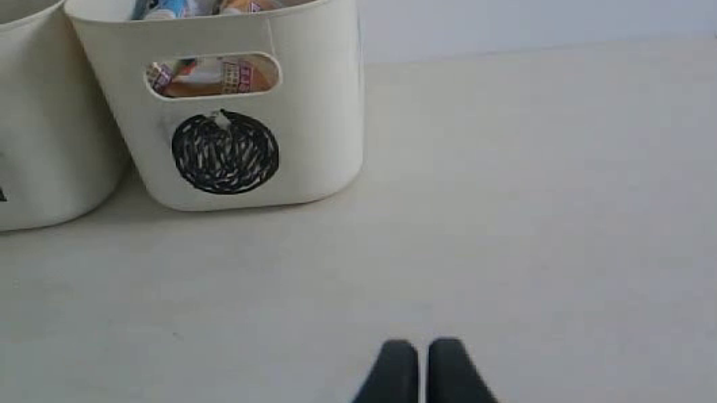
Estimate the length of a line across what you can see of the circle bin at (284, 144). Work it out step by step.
Actual size ≈ 16.1 cm
Opposite edges: (98, 74), (360, 56)
Size in pixels = √((360 - 98)² + (74 - 56)²) = 263 px
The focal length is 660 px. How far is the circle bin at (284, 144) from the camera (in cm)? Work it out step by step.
Distance = focal length × actual size / size in pixels = 660 × 16.1 / 263 = 40.4 cm
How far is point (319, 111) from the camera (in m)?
0.43
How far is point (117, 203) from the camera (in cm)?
48.9
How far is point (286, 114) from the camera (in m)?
0.42
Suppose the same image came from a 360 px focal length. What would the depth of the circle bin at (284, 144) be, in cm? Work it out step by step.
Distance = focal length × actual size / size in pixels = 360 × 16.1 / 263 = 22.0 cm
